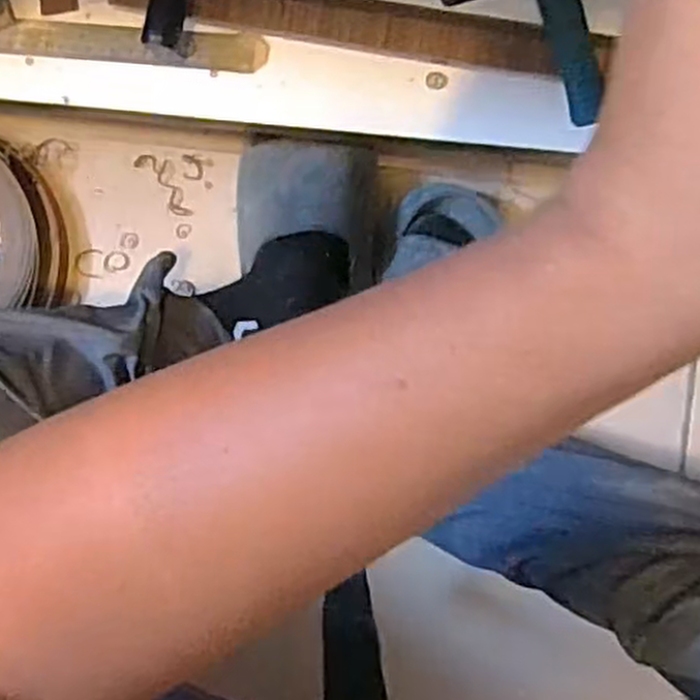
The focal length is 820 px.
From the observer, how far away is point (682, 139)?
176 millimetres

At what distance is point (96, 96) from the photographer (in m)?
0.577

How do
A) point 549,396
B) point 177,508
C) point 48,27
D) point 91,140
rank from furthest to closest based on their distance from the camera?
point 91,140 → point 48,27 → point 177,508 → point 549,396

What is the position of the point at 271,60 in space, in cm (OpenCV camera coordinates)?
(-5.7, -20.8, 57.8)

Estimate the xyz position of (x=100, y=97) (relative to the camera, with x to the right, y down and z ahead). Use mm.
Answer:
(-184, -187, 577)

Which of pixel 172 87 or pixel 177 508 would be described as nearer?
pixel 177 508

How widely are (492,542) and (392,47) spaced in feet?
1.124

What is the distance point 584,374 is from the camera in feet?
0.639

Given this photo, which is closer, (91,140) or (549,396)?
(549,396)

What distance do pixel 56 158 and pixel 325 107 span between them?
0.275 metres

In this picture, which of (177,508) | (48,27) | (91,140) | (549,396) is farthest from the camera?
(91,140)

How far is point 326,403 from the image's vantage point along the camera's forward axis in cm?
20.6

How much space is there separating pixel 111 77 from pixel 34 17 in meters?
0.071

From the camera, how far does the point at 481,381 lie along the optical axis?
0.196m

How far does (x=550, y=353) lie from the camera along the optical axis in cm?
19.3

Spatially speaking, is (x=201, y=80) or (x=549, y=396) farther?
(x=201, y=80)

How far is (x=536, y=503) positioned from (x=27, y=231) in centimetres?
45.7

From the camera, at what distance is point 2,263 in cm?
68.5

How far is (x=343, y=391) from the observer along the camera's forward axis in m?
0.205

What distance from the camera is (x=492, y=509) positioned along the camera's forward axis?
1.907 ft

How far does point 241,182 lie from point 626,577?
0.404m

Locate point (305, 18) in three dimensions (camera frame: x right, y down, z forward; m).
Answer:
(-0.032, -0.232, 0.564)

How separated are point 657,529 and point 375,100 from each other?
328mm
